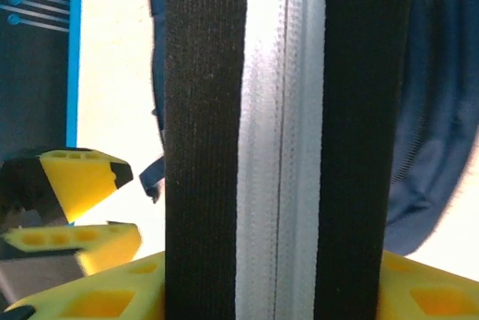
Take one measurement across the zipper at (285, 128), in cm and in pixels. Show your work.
Physical size ≈ 1.4 cm
Edge pixels: (240, 127), (321, 130)
Size in pixels = √((321 - 240)² + (130 - 127)²) = 81 px
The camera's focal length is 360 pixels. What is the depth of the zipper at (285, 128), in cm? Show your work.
Depth = focal length · physical size / size in pixels = 360 · 1.4 / 81 = 6.2 cm
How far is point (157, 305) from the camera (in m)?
0.068
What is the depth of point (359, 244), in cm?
6.6
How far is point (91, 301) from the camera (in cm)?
7.0
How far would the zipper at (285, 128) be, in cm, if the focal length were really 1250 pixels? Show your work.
Depth = focal length · physical size / size in pixels = 1250 · 1.4 / 81 = 21.6 cm
